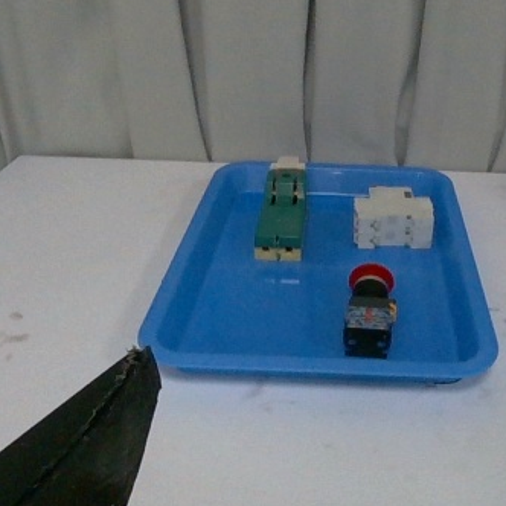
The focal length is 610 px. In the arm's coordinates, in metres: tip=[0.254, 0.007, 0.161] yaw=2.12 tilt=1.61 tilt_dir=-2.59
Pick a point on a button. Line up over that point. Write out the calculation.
Button: at (371, 313)
Going straight down, the gripper lands: below the picture
Error right in the picture ≈ 0.024 m
Error up in the picture ≈ 0.300 m
Picture right, in the arm's axes = (cos(yaw), sin(yaw)) = (cos(2.12), sin(2.12)) = (-0.522, 0.853)
Picture up, in the arm's axes = (-sin(yaw), cos(yaw)) = (-0.853, -0.522)
Move = error right × picture right + error up × picture up = 0.024 × (-0.522, 0.853) + 0.300 × (-0.853, -0.522) = (-0.268, -0.136) m
Target = tip + move = (0.254, 0.007) + (-0.268, -0.136) = (-0.014, -0.129) m
Distance to move = √((-0.268)² + (-0.136)²) = 0.301 m
Lined up before the move (within 0.02 m)? 0.301 ≥ 0.02, so no
